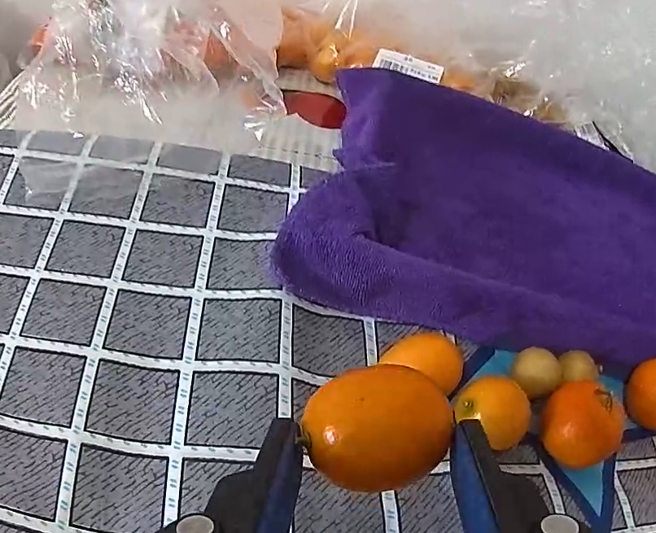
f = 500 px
**Looking at this photo, what's the depth of the purple towel @ (513,238)? Answer in meters. Roughly is fine.**
0.31

**What distance is point (647,239) from the camera at? Answer in meters. Roughly is fine.**
0.35

**Judging by depth only, is point (618,97) nearer to the viewer than point (620,508)?**
no

